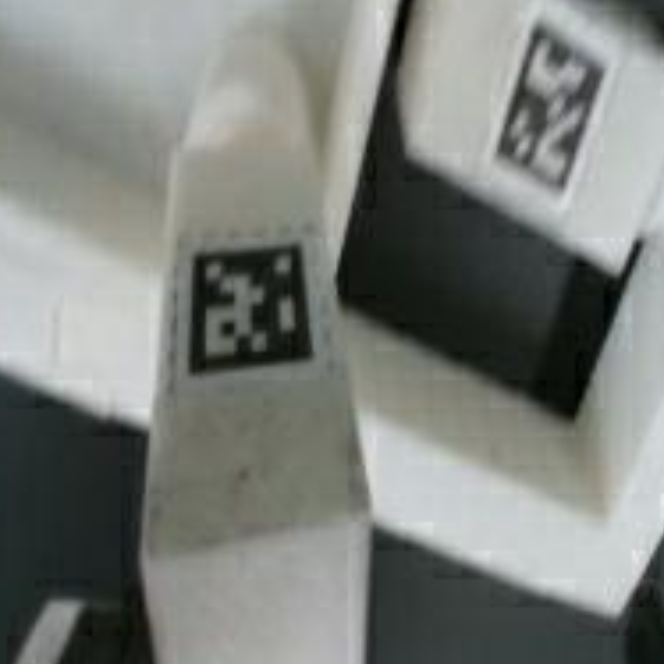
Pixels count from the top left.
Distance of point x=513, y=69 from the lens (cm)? Approximately 13.3cm.
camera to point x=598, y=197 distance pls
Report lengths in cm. Approximately 14.4cm.
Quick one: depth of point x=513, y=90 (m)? Approximately 0.135m.
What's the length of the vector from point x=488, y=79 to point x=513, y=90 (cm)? Approximately 0.7cm.
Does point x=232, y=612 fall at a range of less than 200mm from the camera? Yes.
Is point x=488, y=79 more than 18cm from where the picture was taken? No.
